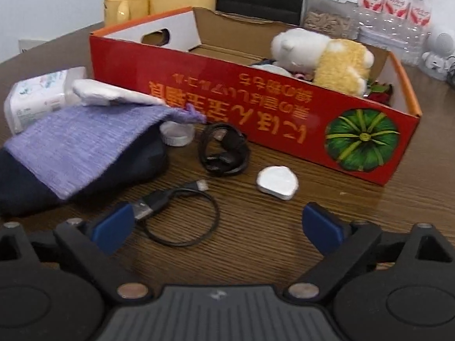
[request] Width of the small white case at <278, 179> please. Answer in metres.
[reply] 0.032 m or so.
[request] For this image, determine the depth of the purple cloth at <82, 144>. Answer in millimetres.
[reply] Maybe 172 mm.
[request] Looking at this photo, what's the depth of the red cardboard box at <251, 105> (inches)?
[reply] Roughly 9.5 in.
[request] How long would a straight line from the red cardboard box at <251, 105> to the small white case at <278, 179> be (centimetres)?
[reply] ~6.8 cm
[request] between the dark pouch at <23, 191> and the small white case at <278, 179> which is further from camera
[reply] The small white case, by depth.
